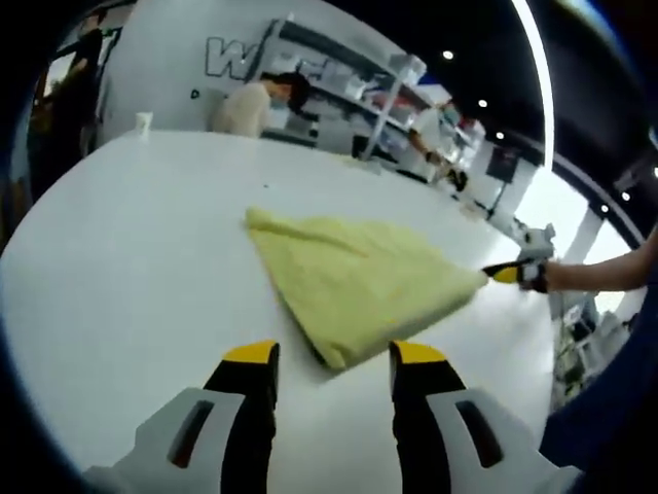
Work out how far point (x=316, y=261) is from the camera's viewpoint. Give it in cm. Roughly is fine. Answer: 25 centimetres
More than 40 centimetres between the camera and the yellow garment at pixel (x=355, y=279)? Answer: no
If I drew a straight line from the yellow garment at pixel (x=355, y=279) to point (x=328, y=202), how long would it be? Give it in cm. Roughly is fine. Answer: 24 centimetres
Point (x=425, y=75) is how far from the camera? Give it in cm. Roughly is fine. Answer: 266 centimetres
